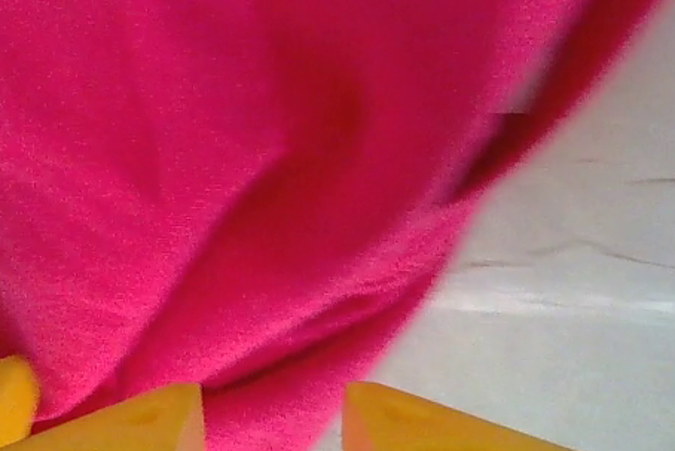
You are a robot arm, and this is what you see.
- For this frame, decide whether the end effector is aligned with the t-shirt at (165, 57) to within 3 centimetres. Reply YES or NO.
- NO
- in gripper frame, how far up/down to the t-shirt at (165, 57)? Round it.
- You'd move 4 centimetres up.
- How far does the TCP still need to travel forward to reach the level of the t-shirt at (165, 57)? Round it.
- 7 centimetres or so.
